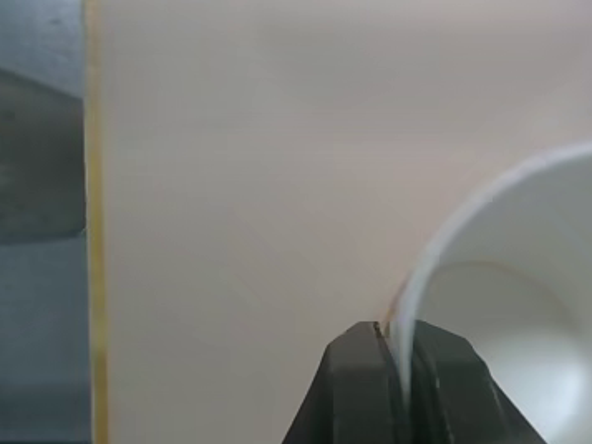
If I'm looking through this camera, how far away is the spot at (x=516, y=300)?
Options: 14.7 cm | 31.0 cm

14.7 cm

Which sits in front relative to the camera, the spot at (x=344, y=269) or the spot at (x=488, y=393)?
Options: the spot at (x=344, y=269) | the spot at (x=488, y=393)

the spot at (x=488, y=393)

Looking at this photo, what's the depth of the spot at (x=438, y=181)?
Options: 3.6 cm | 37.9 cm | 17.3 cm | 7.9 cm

17.3 cm

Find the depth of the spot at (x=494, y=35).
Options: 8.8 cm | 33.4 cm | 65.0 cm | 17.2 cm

17.2 cm

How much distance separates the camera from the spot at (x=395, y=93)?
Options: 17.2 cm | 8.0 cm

17.2 cm

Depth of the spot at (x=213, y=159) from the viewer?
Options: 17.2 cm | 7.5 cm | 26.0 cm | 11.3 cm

17.2 cm

